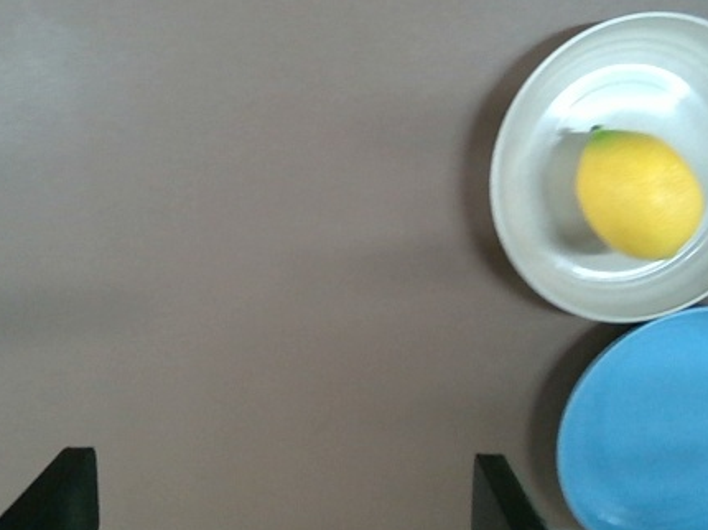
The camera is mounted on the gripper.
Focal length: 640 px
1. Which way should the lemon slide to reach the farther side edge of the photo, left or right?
Left.
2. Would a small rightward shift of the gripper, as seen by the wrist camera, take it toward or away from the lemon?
Toward.
